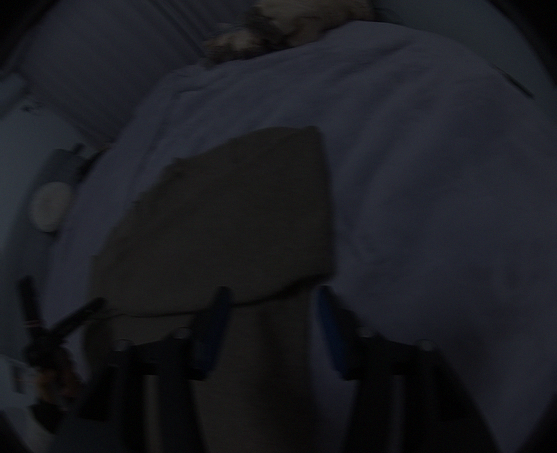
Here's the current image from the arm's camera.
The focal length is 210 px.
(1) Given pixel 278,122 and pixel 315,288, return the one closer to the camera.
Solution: pixel 315,288
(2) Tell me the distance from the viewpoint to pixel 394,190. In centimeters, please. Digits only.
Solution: 12.9
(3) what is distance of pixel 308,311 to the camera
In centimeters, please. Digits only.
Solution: 12.9
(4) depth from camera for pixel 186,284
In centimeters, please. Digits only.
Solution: 18.7
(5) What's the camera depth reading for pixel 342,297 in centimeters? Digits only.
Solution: 12.3
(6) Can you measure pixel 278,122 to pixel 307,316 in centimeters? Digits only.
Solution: 20.9
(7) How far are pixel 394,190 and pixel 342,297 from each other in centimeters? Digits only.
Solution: 8.2
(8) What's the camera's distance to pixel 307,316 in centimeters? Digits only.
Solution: 12.7
